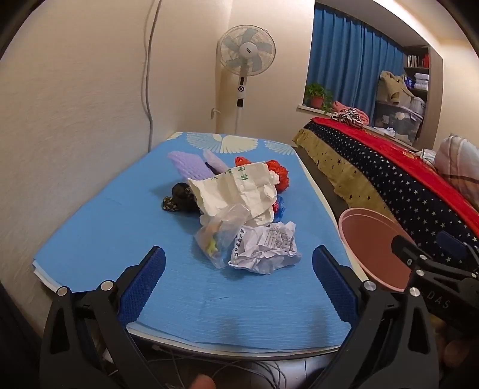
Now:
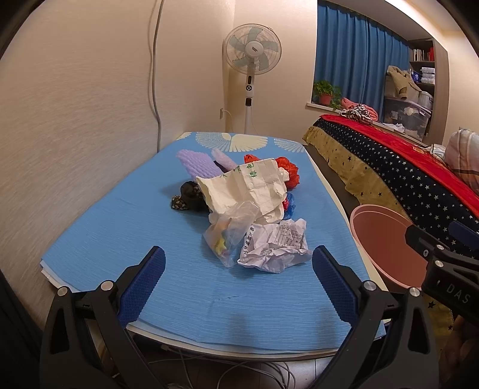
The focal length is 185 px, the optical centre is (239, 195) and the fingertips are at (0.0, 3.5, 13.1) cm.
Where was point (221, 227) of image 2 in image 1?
[212, 229]
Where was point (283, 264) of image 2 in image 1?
[272, 266]
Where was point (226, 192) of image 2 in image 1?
[217, 194]
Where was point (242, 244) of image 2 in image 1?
[232, 246]
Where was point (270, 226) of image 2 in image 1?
[260, 228]
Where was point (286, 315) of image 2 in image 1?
[276, 315]
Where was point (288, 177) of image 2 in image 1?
[278, 180]
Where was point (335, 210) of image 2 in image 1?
[323, 213]
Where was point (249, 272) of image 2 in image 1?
[239, 274]
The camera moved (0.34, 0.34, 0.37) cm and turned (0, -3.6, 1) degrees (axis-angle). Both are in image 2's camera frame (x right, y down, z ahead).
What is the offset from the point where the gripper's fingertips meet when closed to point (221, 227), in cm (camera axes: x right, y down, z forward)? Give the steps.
Match in image 1: (212, 229)
Lens distortion: small
With the camera's turn undone = (212, 229) rotated by (0, 3.6, -1) degrees = (224, 229)
Shift in x = 224 - 221 = 3 px, too small to triangulate
Depth by eye: about 21.5 cm
Right of the camera = (x - centre x) * depth / focal length = (221 - 239) * 21.5 / 185 = -2.1 cm
Down from the camera = (y - centre y) * depth / focal length = (227 - 195) * 21.5 / 185 = 3.7 cm
From the fingertips = (right, down, depth) - fingertips = (-2.1, 3.7, 21.5) - (0.0, 3.5, 13.1) = (-2.1, 0.2, 8.4) cm
Is that point where the fingertips would close? no
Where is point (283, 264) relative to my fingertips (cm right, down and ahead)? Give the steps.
Match in image 1: (272, 266)
Lens distortion: small
With the camera's turn undone = (272, 266) rotated by (0, 3.6, -1) degrees = (285, 266)
Shift in x = 285 - 283 = 2 px, too small to triangulate
Depth by eye: about 20.3 cm
Right of the camera: about 5.1 cm
Down from the camera: about 8.2 cm
From the fingertips = (right, down, depth) - fingertips = (5.1, 8.2, 20.3) - (0.0, 3.5, 13.1) = (5.1, 4.7, 7.2) cm
Is that point where the fingertips would close? no
